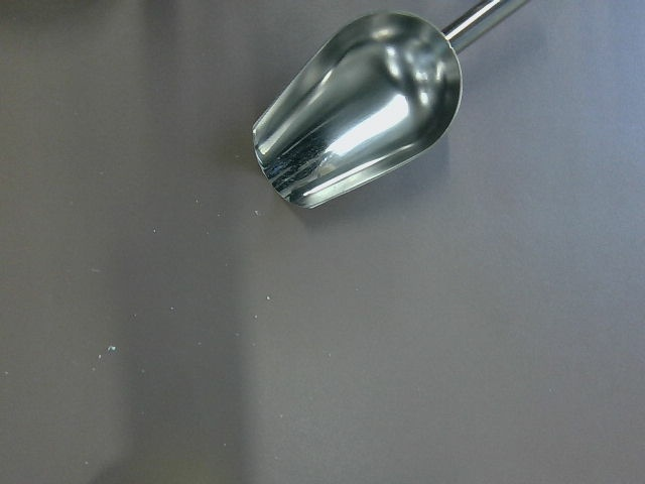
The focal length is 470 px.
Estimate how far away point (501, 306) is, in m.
0.35
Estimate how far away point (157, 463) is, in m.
0.34
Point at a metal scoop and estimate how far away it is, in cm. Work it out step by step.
Location: (357, 107)
Edge pixels: (341, 29), (440, 137)
Span in pixels = sqrt((440 - 341)^2 + (137 - 29)^2) = 147 px
Actual span ≈ 9.6 cm
Depth = focal length * actual span / span in pixels = 470 * 9.6 / 147 = 30.7 cm
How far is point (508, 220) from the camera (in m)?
0.34
